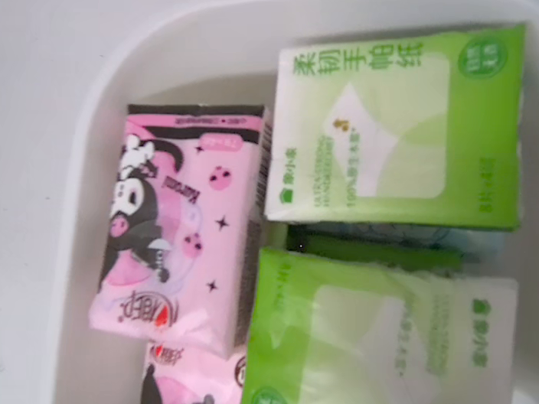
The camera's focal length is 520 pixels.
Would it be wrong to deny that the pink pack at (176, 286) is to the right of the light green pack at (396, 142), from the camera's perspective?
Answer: No.
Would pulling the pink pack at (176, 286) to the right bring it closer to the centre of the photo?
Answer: Yes.
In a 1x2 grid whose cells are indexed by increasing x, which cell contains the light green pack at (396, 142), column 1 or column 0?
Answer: Column 1.
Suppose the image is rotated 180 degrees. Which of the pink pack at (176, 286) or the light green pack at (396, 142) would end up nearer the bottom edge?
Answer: The light green pack.
